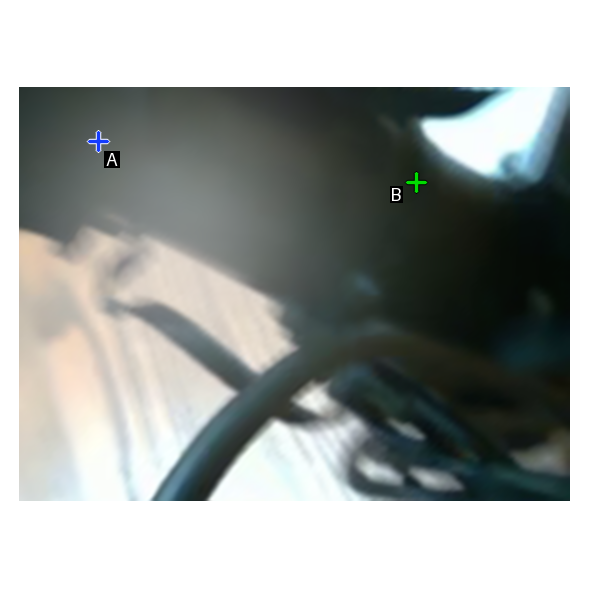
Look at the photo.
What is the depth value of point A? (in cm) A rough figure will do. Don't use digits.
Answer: Sixteen centimetres
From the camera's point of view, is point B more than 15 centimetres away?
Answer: Yes
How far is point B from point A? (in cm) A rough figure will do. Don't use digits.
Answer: Eight centimetres
